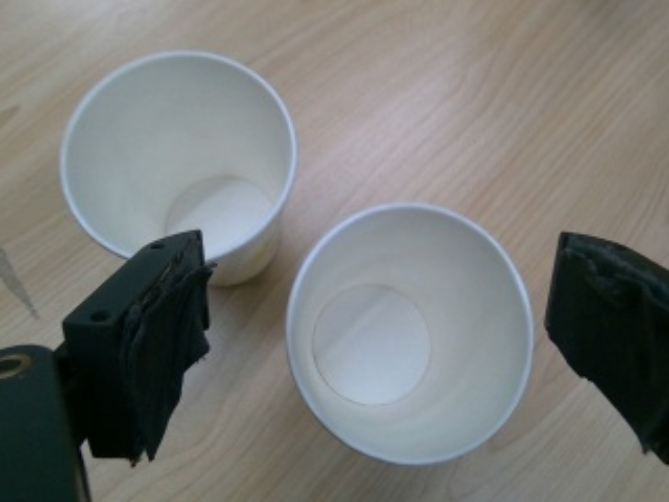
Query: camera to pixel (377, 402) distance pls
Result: ~19.8 centimetres
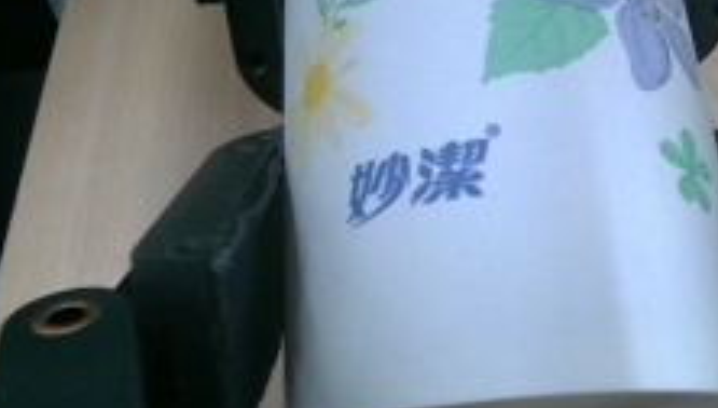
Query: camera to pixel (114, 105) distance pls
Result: ~25.1 centimetres
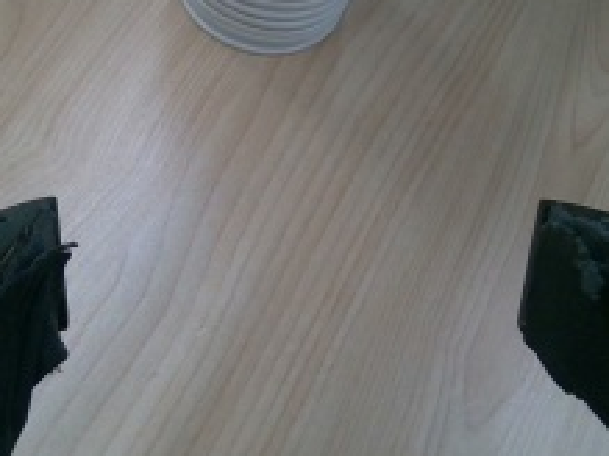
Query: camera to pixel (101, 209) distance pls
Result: ~20.4 centimetres
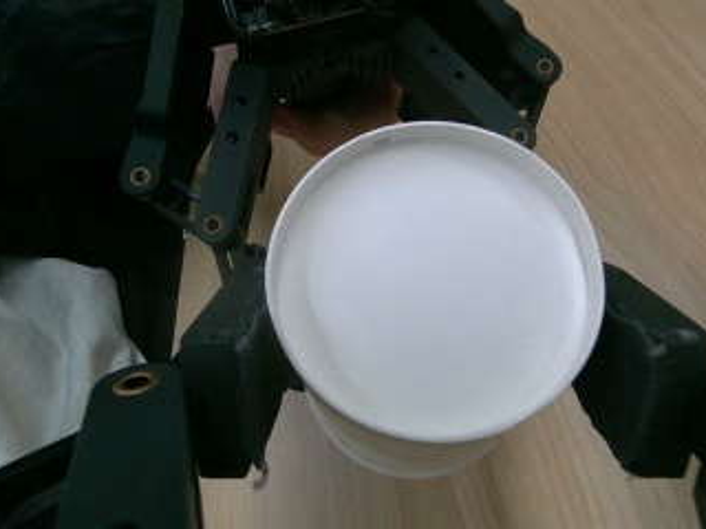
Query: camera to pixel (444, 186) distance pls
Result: ~8.2 centimetres
